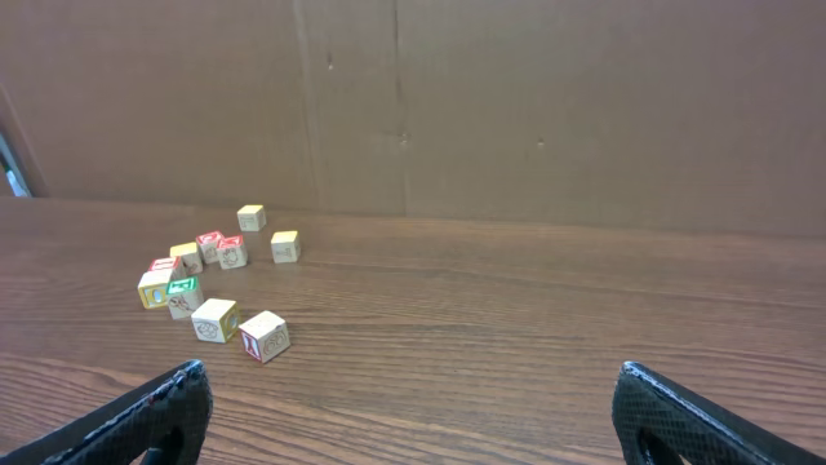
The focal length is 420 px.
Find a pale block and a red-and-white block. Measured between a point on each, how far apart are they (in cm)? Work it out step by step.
Pale block: pixel (265, 336), depth ≈ 36.2 cm
Red-and-white block: pixel (230, 244), depth ≈ 52.1 cm
Gap in the image plane ≈ 12.3 cm
Depth gap = 52.1 − 36.2 = 15.9 cm
Distance = √(gap in the image plane² + depth gap²) = √(12.3² + 15.9²) = 20.1 cm
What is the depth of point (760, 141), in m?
0.493
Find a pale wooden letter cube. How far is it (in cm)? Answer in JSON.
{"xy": [285, 244], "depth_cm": 52.4}
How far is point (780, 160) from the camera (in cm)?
49.6
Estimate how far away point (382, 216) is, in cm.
66.3
